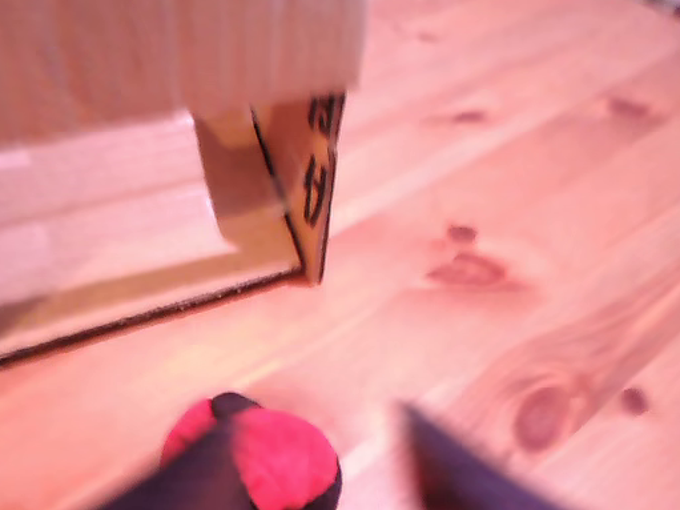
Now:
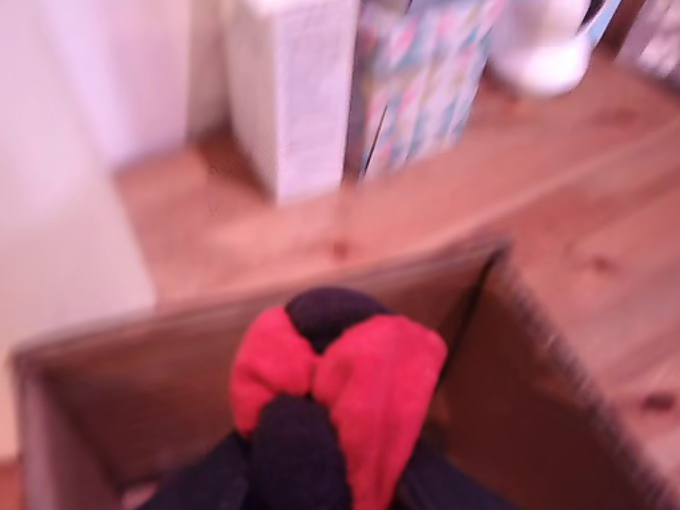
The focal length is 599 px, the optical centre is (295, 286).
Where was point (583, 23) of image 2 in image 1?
out of view
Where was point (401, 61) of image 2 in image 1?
out of view
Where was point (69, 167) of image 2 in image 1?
out of view
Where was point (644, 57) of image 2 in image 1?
out of view
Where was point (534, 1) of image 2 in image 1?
out of view
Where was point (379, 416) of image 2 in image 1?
moved
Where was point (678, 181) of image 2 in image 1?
out of view
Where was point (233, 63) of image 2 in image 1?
out of view
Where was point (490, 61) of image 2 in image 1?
out of view
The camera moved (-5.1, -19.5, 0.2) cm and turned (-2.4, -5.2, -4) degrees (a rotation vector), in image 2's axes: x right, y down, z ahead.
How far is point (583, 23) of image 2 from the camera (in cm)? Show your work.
Match in image 1: out of view, so can't triangulate
Depth by eye ≈ 45.8 cm
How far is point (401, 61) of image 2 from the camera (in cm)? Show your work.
Match in image 1: out of view, so can't triangulate
Depth by eye ≈ 37.0 cm
